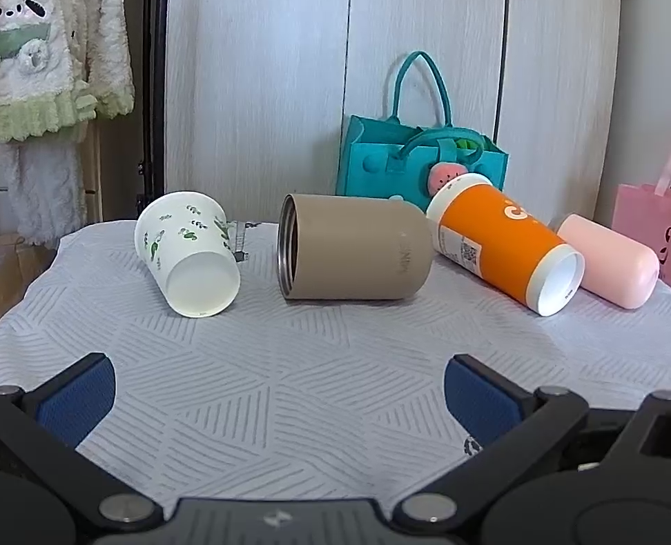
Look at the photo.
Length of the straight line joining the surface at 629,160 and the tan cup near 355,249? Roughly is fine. 107 cm
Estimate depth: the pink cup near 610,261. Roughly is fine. 42 cm
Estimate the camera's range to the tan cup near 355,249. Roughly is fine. 35 cm
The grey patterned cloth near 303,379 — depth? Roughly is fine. 29 cm
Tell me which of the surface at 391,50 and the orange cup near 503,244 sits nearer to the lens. The orange cup near 503,244
